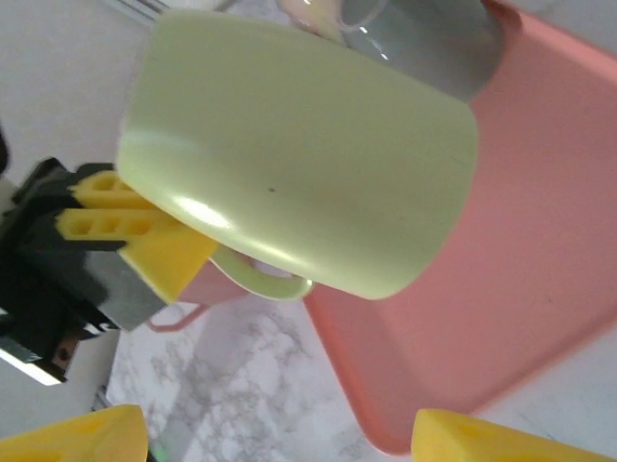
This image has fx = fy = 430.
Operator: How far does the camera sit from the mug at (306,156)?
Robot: About 12.1 cm.
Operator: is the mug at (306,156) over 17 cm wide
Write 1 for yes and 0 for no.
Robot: 0
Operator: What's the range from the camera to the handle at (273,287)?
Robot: About 20.7 cm.
